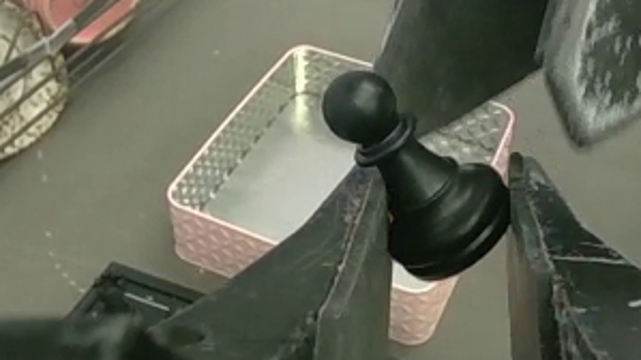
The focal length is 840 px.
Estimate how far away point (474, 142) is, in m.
0.606
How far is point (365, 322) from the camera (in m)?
0.100
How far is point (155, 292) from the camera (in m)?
0.471
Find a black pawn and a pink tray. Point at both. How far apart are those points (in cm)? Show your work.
Black pawn: pixel (449, 208), depth ≈ 12.4 cm
Pink tray: pixel (264, 172), depth ≈ 57.9 cm
Gap in the image plane ≈ 13.4 cm
Depth gap = 57.9 − 12.4 = 45.5 cm
Distance = √(gap in the image plane² + depth gap²) = √(13.4² + 45.5²) = 47.4 cm
